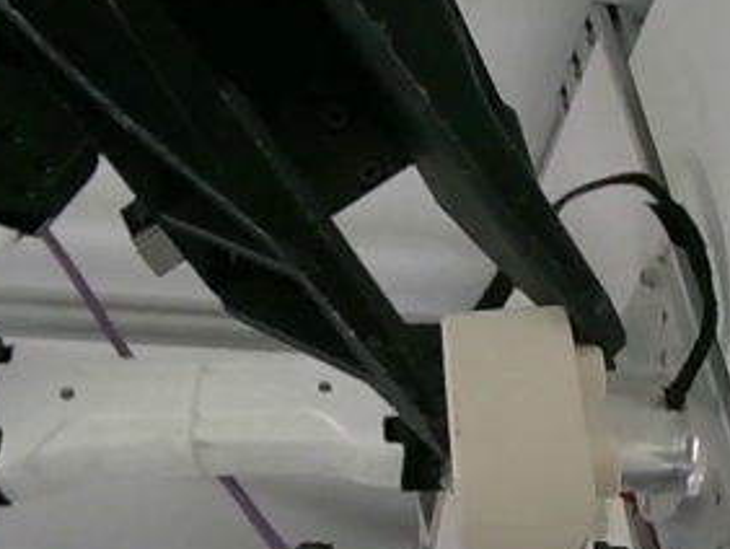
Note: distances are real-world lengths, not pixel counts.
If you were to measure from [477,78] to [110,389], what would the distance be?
37.0cm

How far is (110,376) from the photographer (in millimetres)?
499

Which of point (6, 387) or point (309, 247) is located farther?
point (6, 387)

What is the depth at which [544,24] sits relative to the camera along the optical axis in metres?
0.772

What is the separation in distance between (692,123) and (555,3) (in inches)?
8.44

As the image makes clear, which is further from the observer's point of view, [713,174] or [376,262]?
[376,262]

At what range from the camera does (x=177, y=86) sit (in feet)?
0.529

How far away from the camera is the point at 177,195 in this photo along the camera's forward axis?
192mm

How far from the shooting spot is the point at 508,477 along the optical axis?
0.134 m

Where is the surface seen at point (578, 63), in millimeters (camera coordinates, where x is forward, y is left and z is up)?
(784, -162, 158)

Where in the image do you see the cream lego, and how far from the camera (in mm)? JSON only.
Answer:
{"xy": [513, 477], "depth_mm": 134}

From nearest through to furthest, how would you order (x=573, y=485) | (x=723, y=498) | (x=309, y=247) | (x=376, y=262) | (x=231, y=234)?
(x=573, y=485) → (x=309, y=247) → (x=231, y=234) → (x=723, y=498) → (x=376, y=262)

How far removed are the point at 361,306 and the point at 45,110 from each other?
0.547 ft

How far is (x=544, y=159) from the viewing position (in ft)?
2.763

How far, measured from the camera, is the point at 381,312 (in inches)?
6.08

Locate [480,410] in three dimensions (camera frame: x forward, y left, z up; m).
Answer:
(0.141, -0.016, -0.019)

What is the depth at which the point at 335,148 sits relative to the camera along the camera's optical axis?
0.699ft

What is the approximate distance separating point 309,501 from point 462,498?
1202 millimetres
